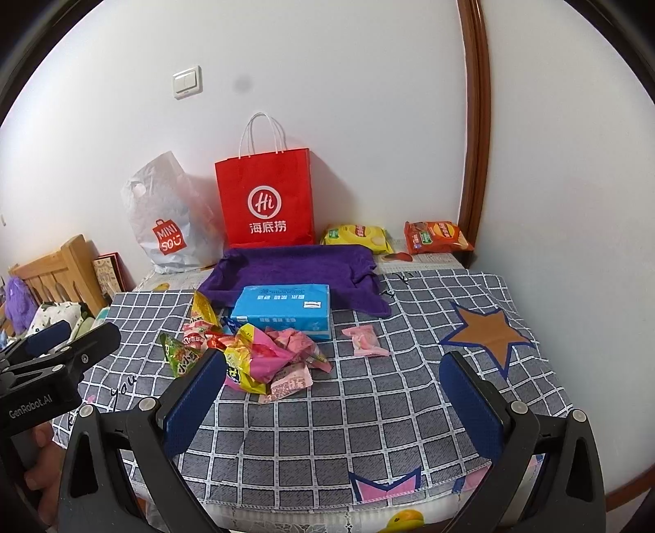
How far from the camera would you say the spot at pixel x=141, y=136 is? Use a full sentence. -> Judging by eye, the spot at pixel x=141, y=136 is 0.51 m from the camera.
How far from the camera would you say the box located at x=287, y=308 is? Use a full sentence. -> Judging by eye, the box located at x=287, y=308 is 0.38 m from the camera.
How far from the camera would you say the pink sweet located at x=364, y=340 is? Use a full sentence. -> Judging by eye, the pink sweet located at x=364, y=340 is 0.36 m from the camera.
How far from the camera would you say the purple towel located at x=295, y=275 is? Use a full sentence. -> Judging by eye, the purple towel located at x=295, y=275 is 0.57 m from the camera.
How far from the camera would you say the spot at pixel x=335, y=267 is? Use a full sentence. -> Judging by eye, the spot at pixel x=335, y=267 is 0.59 m from the camera.
